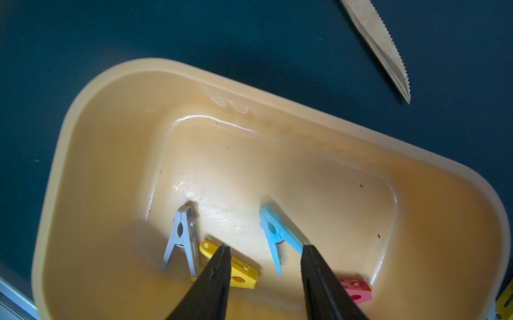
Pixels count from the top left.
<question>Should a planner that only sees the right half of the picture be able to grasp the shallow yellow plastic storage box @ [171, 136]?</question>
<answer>no</answer>
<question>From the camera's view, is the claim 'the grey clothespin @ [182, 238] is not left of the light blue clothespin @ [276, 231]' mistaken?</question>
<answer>yes</answer>
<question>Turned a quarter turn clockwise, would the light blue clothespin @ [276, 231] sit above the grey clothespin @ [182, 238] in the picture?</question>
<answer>no</answer>
